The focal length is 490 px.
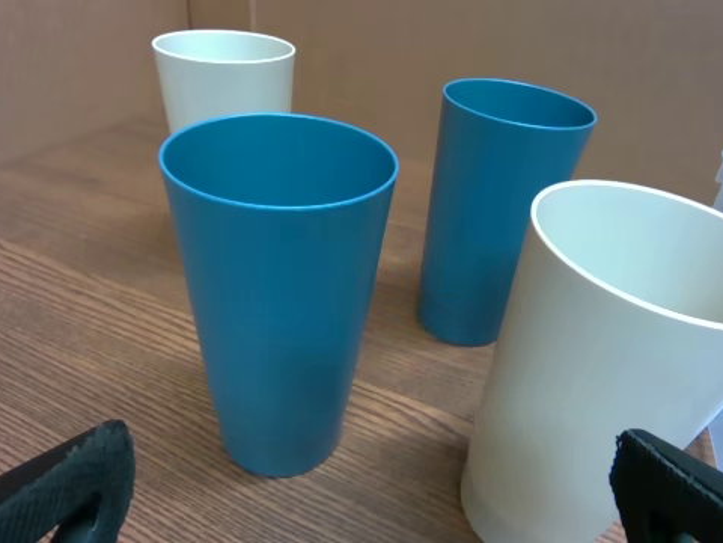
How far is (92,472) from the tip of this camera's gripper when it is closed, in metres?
0.05

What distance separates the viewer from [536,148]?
25.8 cm

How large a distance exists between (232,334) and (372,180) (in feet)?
0.28

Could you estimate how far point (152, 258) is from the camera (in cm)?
40.4

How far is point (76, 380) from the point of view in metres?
0.30

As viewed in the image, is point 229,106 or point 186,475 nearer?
point 186,475

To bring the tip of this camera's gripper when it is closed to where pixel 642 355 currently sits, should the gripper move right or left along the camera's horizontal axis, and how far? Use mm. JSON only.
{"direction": "right", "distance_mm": 79}

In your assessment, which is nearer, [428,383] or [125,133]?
[428,383]

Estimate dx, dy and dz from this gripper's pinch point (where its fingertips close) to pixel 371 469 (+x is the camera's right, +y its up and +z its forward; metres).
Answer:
(0.003, -0.074, 0.172)

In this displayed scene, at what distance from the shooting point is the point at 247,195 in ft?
0.78

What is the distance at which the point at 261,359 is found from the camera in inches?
7.75

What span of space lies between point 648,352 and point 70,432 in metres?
0.28

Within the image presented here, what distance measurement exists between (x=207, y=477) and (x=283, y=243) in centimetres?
15.8

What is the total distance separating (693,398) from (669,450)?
0.267ft

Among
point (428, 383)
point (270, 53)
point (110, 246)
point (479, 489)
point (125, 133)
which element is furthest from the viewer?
point (125, 133)

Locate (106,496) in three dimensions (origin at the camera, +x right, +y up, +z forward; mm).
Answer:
(-45, -40, 87)

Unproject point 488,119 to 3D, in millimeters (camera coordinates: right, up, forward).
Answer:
(68, 81, 258)

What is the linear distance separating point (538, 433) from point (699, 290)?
8.8 centimetres

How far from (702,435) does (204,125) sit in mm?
342

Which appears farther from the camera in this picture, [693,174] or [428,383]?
[693,174]

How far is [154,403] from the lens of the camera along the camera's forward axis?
29.0 centimetres

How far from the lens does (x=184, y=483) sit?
252 millimetres

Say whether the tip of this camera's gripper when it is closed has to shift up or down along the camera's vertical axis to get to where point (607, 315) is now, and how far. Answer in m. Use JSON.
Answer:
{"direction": "up", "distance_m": 0.021}

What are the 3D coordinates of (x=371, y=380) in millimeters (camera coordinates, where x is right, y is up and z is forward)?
(7, -71, 319)

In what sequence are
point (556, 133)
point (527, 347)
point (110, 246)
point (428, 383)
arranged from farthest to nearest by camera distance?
point (110, 246) → point (428, 383) → point (556, 133) → point (527, 347)

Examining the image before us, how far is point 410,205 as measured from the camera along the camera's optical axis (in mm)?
519

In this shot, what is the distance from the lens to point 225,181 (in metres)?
0.23
